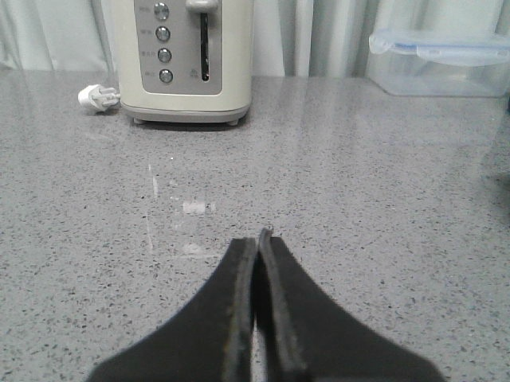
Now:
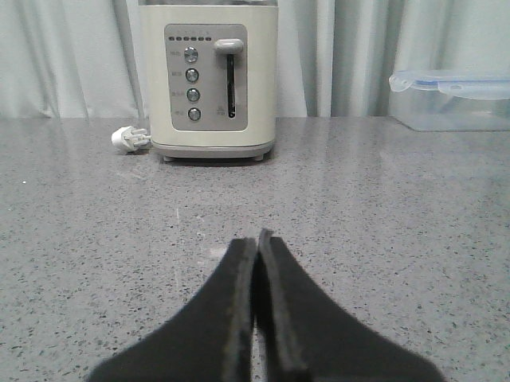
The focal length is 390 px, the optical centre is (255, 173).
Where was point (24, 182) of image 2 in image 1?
out of view
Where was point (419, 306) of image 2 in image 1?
[382, 281]
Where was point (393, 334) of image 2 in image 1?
[356, 310]
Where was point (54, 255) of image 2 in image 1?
[20, 228]
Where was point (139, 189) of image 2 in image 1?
[109, 154]
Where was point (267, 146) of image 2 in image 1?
[242, 110]
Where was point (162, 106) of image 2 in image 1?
[132, 66]
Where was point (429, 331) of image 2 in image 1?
[389, 306]
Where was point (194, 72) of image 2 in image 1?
[164, 30]
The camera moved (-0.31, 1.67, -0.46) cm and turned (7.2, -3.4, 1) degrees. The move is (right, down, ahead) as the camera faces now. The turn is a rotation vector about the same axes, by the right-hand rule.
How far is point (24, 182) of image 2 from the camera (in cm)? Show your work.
Match in image 1: out of view, so can't triangulate
Estimated depth ≈ 41.1 cm
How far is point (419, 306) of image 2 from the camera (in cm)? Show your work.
Match in image 1: (382, 281)
Lens distortion: small
Corrected for the turn = (382, 281) rotated by (-7.2, 3.4, -1) degrees = (417, 336)
Shift in y = 336 − 306 = 30 px
Pixels from centre = 336 − 173 = 163 px
Depth = (focal length × move down − pixels from centre × move ahead) / shift = (390 × 1.67 − 163 × (-0.46)) / 30 = (651.3 − (-74.98)) / 30 = 726.28 / 30 = 24.2 cm
